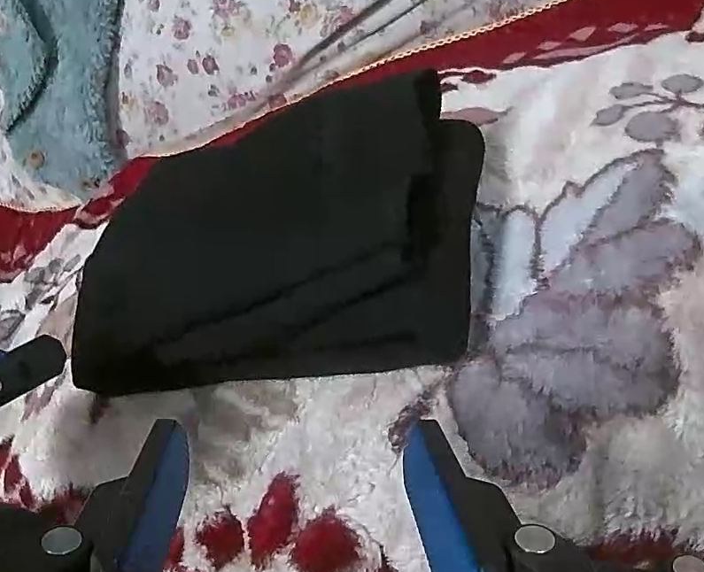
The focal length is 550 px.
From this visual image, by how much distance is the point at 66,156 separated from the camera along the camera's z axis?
665 mm

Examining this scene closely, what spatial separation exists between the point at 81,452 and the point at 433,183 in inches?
9.76

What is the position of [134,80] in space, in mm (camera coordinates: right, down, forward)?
(-260, -254, 596)

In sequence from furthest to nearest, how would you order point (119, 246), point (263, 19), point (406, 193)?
1. point (263, 19)
2. point (119, 246)
3. point (406, 193)

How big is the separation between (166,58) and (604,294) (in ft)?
1.814

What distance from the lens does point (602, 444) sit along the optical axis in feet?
0.535

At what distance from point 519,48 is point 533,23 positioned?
5.6 cm

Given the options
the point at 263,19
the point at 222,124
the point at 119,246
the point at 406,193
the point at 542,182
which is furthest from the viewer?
the point at 222,124

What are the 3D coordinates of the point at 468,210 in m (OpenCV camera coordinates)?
(0.048, -0.031, 0.219)

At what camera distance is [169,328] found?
24.5cm

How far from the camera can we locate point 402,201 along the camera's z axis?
19.1cm

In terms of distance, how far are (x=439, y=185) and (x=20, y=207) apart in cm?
80.5

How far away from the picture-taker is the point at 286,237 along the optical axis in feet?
0.716

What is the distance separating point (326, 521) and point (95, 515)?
124 mm

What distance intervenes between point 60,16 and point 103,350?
56.2 centimetres

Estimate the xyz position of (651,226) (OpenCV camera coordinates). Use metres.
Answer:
(0.122, -0.024, 0.197)

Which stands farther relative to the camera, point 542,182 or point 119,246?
point 119,246

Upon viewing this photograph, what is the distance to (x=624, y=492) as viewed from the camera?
14.8 cm

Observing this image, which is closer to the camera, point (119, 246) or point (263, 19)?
point (119, 246)

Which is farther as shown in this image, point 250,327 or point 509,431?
point 250,327

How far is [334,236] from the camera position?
0.666 feet

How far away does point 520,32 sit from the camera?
1.326 feet

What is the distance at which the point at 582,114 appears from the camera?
271 mm
